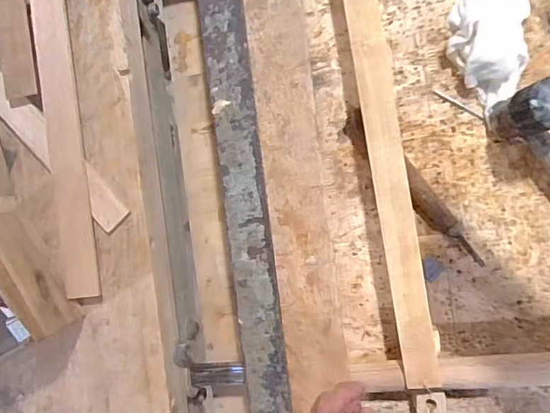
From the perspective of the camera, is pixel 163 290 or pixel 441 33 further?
pixel 441 33

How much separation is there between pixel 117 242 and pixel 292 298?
18.4 centimetres

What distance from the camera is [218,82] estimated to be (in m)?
0.455

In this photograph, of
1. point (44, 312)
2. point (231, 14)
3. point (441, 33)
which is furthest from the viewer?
point (441, 33)

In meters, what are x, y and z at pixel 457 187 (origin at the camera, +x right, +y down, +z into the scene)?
(0.203, -0.021, 0.530)

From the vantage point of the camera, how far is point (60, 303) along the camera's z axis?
428mm

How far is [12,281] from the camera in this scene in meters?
0.393

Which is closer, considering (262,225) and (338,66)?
(262,225)

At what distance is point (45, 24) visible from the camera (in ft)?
1.421

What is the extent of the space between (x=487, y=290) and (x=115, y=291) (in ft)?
1.330

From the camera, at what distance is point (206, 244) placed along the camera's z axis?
0.571 meters

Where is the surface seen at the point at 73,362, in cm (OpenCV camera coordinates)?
(-21.3, 16.5, 47.0)

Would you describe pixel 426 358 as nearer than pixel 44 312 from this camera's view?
No

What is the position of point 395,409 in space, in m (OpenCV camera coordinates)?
(0.139, 0.237, 0.548)

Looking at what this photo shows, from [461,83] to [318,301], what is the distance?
0.289m

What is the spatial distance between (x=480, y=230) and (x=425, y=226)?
5.8 centimetres

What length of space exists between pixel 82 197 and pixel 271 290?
0.210 m

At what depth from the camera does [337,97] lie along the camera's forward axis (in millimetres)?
542

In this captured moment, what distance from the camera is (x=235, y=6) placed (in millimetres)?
452

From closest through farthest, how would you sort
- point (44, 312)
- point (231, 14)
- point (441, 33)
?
point (44, 312) → point (231, 14) → point (441, 33)

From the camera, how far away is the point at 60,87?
1.435 feet

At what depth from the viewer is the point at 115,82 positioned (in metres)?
0.443

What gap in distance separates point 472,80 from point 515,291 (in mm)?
235
